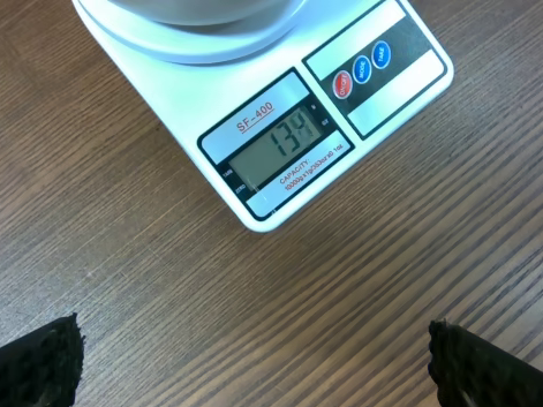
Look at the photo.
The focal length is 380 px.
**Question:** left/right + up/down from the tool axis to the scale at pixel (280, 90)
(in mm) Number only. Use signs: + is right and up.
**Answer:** +8, +41

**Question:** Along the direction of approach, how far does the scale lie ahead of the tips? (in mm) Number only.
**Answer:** 137

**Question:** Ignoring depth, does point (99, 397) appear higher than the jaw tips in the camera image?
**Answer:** no

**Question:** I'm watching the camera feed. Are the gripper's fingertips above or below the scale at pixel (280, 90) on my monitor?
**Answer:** below

